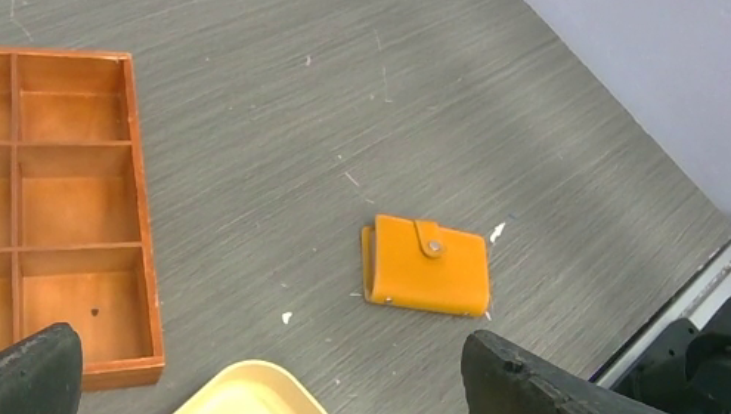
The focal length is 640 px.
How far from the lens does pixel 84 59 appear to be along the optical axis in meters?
0.489

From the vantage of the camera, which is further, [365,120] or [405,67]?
[405,67]

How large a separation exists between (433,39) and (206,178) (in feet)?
1.077

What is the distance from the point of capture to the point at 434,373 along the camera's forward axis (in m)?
0.523

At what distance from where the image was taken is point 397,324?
533 mm

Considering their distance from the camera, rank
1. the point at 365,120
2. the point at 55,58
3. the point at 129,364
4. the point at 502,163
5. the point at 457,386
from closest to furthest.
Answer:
1. the point at 129,364
2. the point at 55,58
3. the point at 457,386
4. the point at 365,120
5. the point at 502,163

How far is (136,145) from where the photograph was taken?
1.522 feet

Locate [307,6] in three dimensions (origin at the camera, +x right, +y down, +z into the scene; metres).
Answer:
(-0.062, -0.207, 0.680)

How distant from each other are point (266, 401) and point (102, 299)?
5.52 inches

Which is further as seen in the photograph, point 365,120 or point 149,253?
point 365,120

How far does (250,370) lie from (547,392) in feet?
1.155

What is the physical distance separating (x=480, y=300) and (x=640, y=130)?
1.183ft

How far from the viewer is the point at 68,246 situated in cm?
41.2

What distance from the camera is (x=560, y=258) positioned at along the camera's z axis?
640mm

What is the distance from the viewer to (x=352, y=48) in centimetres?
67.5

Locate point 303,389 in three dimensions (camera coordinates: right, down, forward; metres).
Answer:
(-0.042, 0.125, 0.427)

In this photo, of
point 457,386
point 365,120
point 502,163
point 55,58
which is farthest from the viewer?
point 502,163

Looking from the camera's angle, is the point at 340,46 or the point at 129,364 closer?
the point at 129,364

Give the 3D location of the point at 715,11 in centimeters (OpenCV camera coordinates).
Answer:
(35.8, -20.0, 72.8)

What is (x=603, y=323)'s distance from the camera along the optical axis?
62.0 cm

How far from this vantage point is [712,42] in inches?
29.15

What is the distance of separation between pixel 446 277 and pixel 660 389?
19.8 centimetres

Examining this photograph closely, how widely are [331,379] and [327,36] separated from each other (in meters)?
0.358
